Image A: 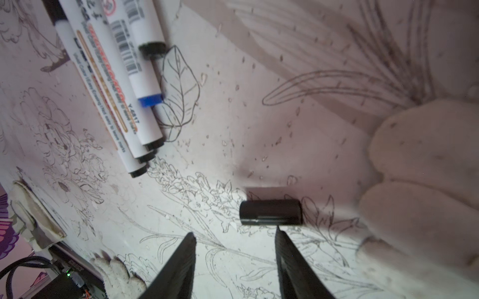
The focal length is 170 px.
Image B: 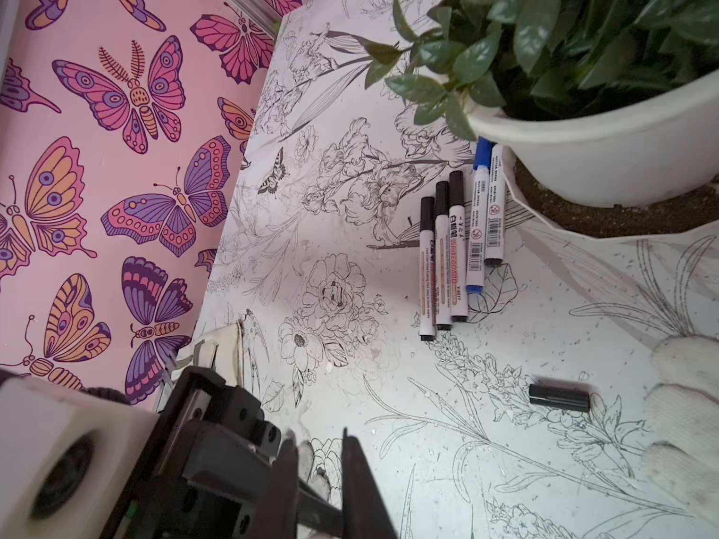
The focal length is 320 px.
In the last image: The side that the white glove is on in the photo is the right.
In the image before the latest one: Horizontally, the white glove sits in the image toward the right.
